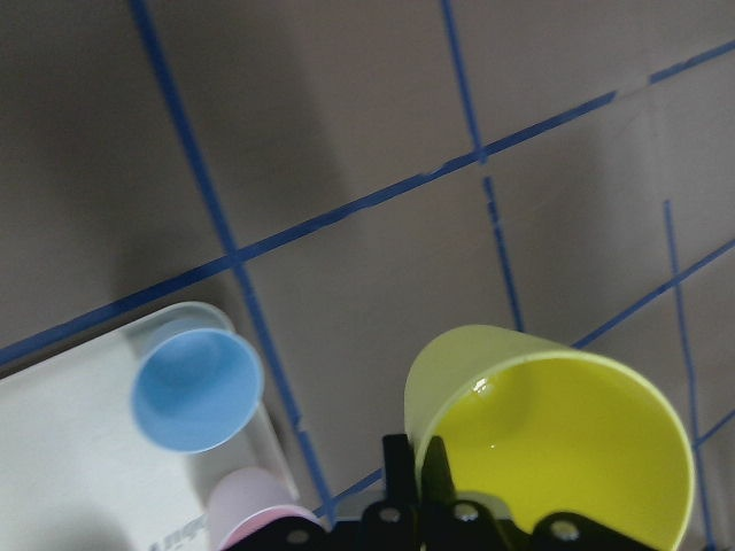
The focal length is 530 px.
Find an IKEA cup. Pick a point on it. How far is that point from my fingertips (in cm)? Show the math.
Where the fingertips would meet: pixel (411, 468), depth ~ 16.0 cm
IKEA cup: pixel (549, 427), depth ~ 20.4 cm
Ahead = object depth - fingertip depth = 20.4 - 16.0 = 4.4 cm
Right of the fingertips ~ 5.6 cm
Down from the fingertips ~ 0.0 cm
Distance = sqrt(ahead**2 + right**2 + down**2) = sqrt(4.4**2 + 5.6**2 + 0.0**2) = 7.1 cm
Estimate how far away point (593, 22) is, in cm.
55.2
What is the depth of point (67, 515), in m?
0.38
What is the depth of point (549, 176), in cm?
55.3
